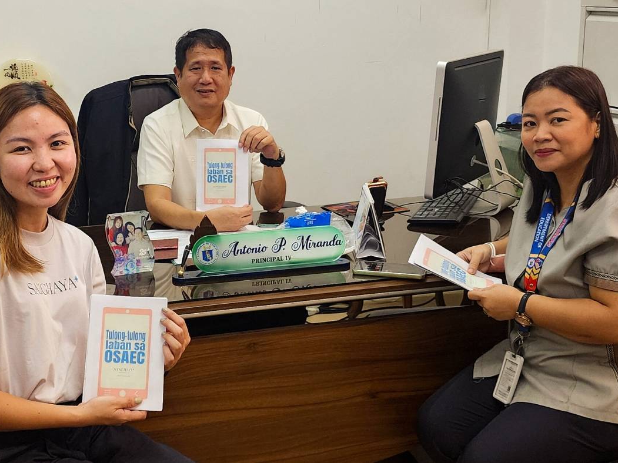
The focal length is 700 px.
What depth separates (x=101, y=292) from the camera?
5.27 feet

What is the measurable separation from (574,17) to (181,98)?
2.13 m

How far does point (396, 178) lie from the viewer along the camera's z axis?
4.27 metres

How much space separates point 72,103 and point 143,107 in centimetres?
92

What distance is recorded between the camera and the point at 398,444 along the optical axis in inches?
80.9

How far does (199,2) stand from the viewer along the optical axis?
3566 millimetres

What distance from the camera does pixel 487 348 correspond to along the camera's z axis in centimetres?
211

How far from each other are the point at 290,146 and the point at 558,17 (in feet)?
5.16

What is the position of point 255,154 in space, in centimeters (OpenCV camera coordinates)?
(-21, -30, 271)

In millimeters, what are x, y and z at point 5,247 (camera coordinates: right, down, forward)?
(-578, 31, 1332)

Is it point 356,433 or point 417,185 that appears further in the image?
point 417,185

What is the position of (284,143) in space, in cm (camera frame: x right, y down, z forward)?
(-14, -50, 393)

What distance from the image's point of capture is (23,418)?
131cm

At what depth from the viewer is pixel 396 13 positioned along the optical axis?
399 centimetres

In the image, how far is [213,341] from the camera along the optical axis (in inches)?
70.7

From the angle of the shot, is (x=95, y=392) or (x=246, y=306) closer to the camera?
(x=95, y=392)

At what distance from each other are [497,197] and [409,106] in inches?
66.9

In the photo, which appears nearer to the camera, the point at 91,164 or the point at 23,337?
the point at 23,337

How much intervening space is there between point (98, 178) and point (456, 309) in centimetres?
151

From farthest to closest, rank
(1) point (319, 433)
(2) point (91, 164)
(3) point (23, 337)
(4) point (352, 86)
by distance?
1. (4) point (352, 86)
2. (2) point (91, 164)
3. (1) point (319, 433)
4. (3) point (23, 337)

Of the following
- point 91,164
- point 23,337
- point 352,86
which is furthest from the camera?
point 352,86

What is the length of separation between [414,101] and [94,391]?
3.14 meters

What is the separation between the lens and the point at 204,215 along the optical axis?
7.15 feet
